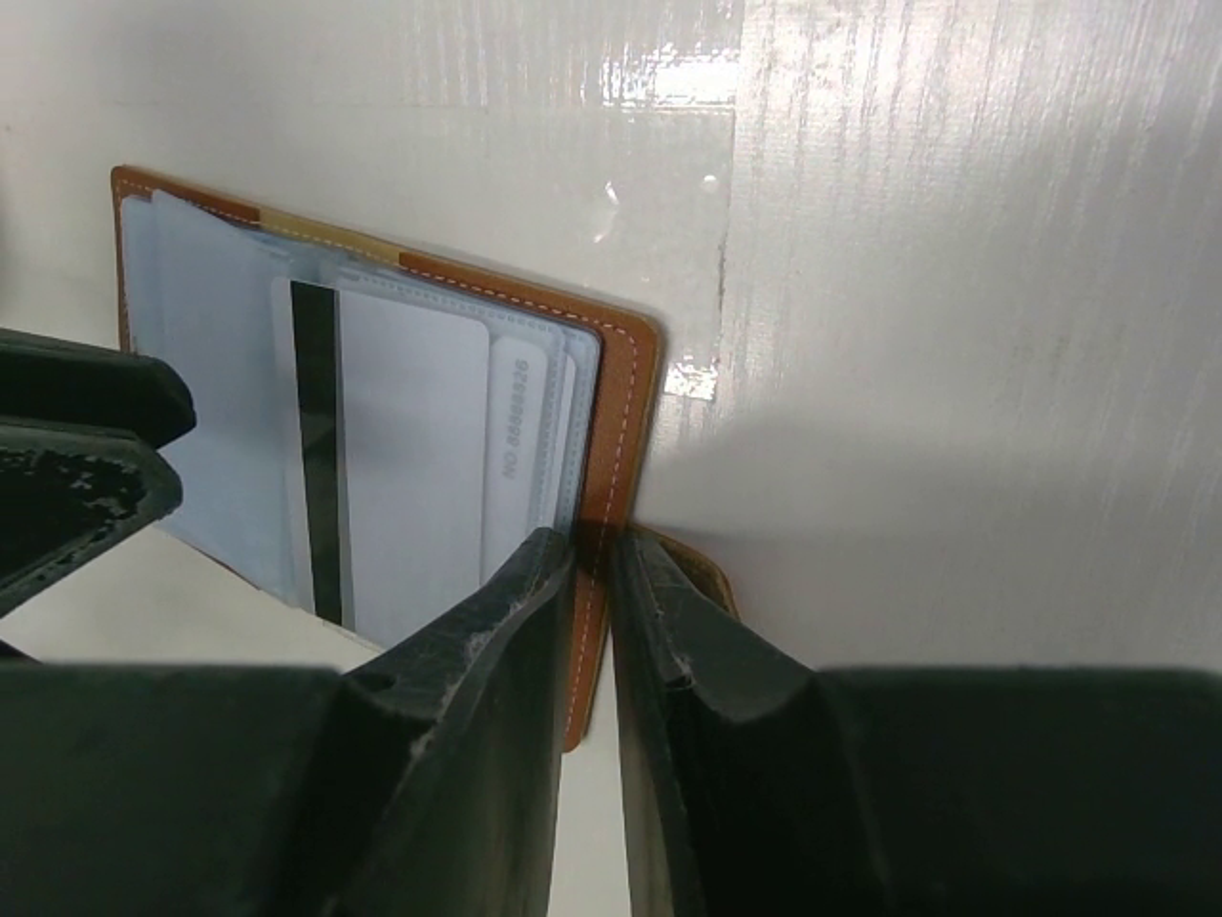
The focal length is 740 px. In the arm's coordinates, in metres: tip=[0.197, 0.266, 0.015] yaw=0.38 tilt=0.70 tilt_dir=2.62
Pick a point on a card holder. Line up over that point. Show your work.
Card holder: pixel (592, 402)
Where the gripper would land: (610, 535)
Gap right in the picture ≈ 0.000 m
Gap up in the picture ≈ 0.029 m
Picture right, in the arm's axes = (cos(yaw), sin(yaw)) = (cos(0.38), sin(0.38)) = (0.929, 0.371)
Picture up, in the arm's axes = (-sin(yaw), cos(yaw)) = (-0.371, 0.929)
Move = gap right · picture right + gap up · picture up = 0.000 · (0.929, 0.371) + 0.029 · (-0.371, 0.929) = (-0.011, 0.027) m
Goal = tip + move = (0.197, 0.266) + (-0.011, 0.027) = (0.186, 0.293) m
Distance to move = √((-0.011)² + 0.027²) = 0.029 m
Lined up already (within 0.02 m)? 0.029 ≥ 0.02, so no
